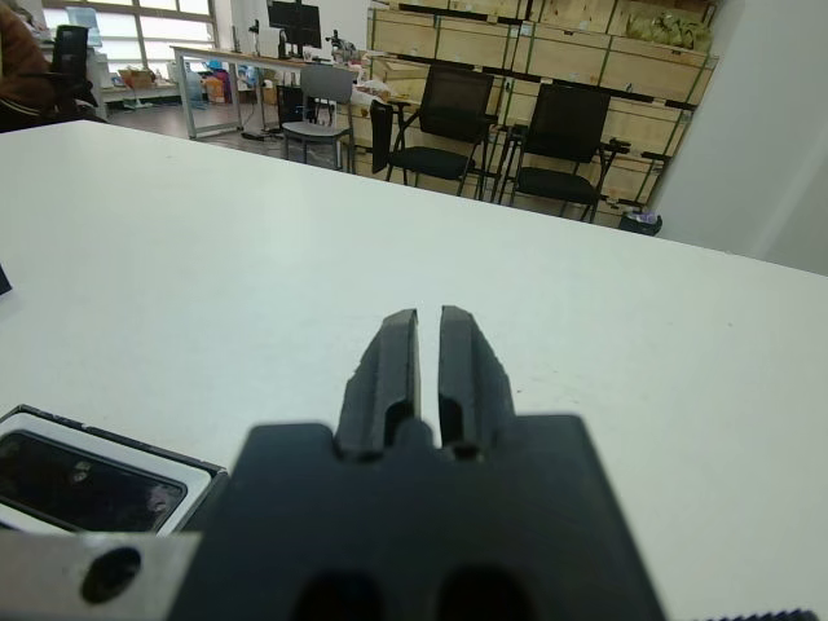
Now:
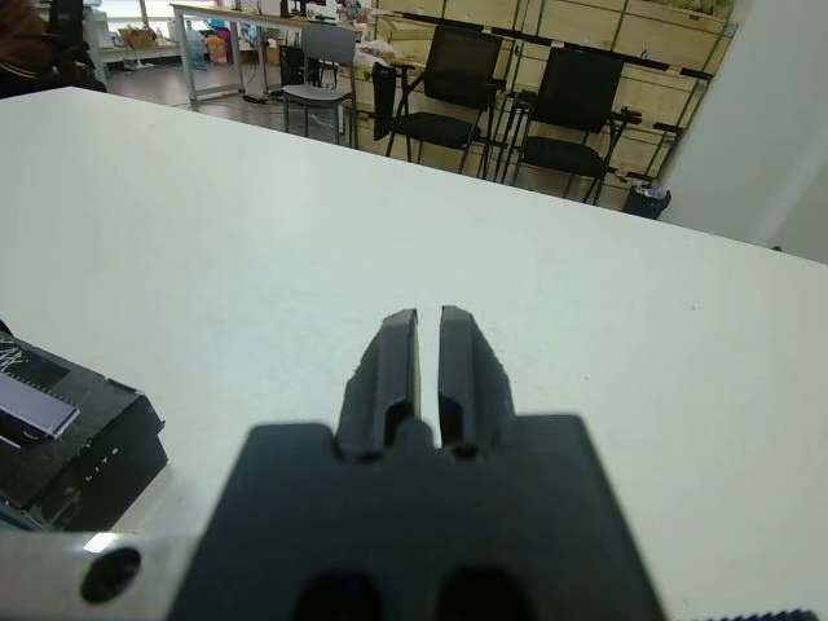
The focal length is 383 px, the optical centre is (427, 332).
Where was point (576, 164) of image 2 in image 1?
[568, 192]
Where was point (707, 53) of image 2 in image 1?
[689, 85]
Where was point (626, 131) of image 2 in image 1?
[616, 160]
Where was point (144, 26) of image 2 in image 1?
[143, 68]
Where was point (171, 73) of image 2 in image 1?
[170, 112]
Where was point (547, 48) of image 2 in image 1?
[537, 85]
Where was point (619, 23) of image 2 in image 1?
[604, 60]
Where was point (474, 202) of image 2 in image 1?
[495, 227]
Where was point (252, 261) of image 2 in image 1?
[291, 288]
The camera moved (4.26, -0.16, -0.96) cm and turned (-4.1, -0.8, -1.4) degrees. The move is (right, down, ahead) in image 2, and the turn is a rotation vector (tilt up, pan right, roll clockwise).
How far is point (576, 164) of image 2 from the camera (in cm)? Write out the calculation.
In image 1: (568, 192)
Lens distortion: small
Corrected for the turn = (568, 192) rotated by (4.1, 0.8, 1.4) degrees = (582, 163)
Disparity in x = 582 - 576 = 6 px, too small to triangulate
Estimated depth ≈ 221.2 cm
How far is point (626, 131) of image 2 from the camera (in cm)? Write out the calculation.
In image 1: (616, 160)
Lens distortion: small
Corrected for the turn = (616, 160) rotated by (4.1, 0.8, 1.4) degrees = (634, 130)
Disparity in x = 634 - 626 = 8 px, too small to triangulate
Estimated depth ≈ 252.7 cm
